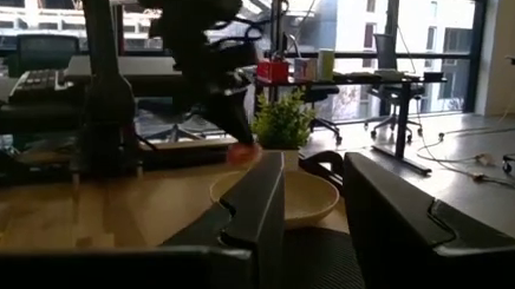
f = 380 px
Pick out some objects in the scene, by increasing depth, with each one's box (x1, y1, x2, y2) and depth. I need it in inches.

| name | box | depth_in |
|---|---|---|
| beige bowl | [210, 171, 339, 229] | 24.2 |
| green potted plant | [252, 90, 314, 171] | 26.5 |
| white plastic container | [317, 48, 334, 81] | 106.8 |
| black office chair | [8, 34, 80, 77] | 111.4 |
| black office chair | [302, 85, 343, 145] | 113.7 |
| black desk | [255, 73, 444, 176] | 133.6 |
| black office chair | [364, 34, 425, 143] | 161.2 |

